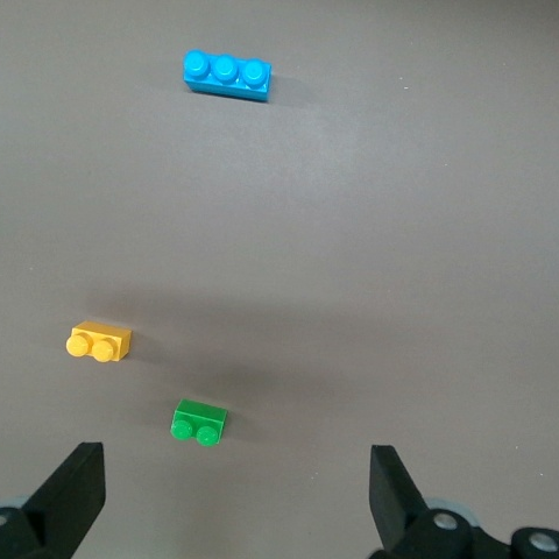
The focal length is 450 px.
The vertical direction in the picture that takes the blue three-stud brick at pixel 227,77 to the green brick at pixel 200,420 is down.
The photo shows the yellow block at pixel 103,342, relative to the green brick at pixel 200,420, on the left.
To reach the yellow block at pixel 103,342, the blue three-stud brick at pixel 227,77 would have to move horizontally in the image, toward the left.
